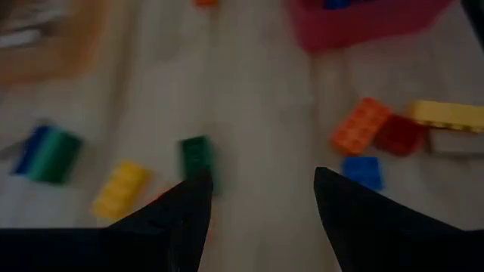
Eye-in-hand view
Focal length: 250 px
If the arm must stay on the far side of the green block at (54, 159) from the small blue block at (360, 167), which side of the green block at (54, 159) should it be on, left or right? left
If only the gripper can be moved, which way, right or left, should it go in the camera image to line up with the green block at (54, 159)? left
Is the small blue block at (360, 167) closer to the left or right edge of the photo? right
